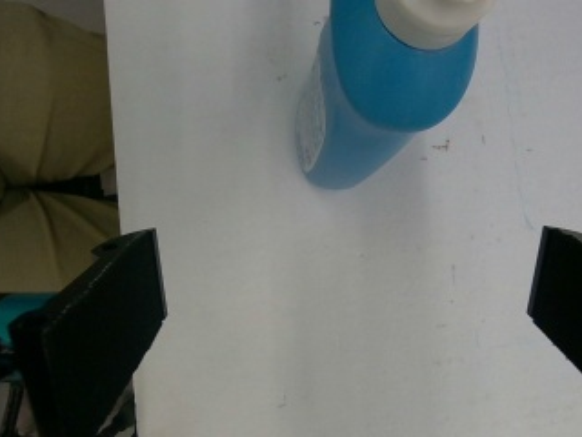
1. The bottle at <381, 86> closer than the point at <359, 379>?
yep
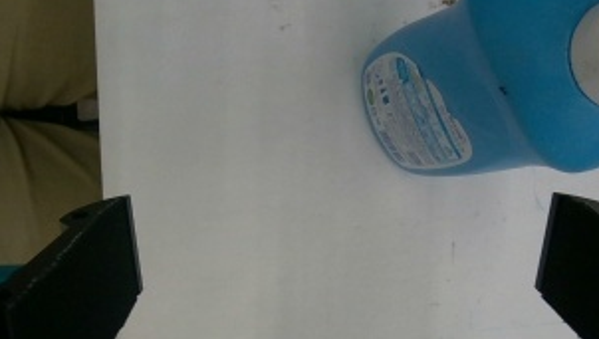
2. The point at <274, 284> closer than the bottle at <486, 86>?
nope
